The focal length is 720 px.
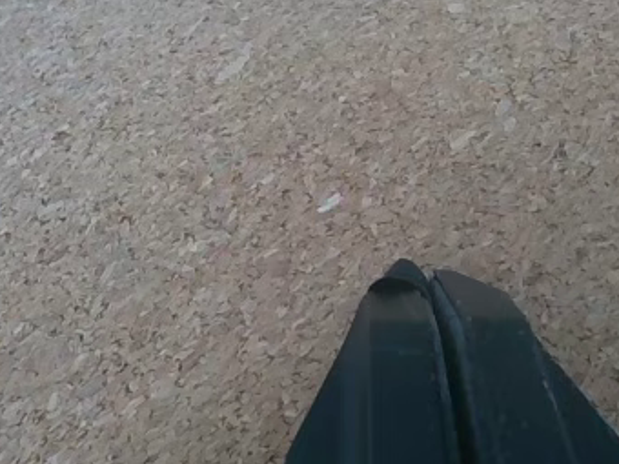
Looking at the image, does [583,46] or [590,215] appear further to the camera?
[583,46]

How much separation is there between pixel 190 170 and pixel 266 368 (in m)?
0.042

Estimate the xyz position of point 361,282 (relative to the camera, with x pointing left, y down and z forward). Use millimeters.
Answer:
(-8, 8, 110)

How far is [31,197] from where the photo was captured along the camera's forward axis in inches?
5.24

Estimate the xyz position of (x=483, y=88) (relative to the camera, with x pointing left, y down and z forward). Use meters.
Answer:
(-0.032, -0.026, 0.129)

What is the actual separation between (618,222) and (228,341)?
0.205 ft

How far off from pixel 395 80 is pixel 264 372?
6.1 centimetres

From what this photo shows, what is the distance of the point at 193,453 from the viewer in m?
0.100

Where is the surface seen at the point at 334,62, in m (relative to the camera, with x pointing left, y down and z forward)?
(-0.005, -0.033, 0.140)

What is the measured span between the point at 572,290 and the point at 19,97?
11.4 cm

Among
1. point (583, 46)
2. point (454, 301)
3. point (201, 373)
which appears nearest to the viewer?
point (454, 301)

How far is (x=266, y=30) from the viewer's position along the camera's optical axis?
0.149 m

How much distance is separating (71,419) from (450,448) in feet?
0.211

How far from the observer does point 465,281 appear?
0.310 ft

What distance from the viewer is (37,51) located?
158 millimetres

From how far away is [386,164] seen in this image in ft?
0.402

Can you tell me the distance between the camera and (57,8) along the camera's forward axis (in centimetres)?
16.6

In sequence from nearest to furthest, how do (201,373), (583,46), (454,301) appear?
1. (454,301)
2. (201,373)
3. (583,46)

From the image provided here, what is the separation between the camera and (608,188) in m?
0.112

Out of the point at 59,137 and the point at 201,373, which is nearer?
the point at 201,373

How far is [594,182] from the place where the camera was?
11.3 cm

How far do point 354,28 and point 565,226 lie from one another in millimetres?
61

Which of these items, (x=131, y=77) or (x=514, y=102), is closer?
(x=514, y=102)
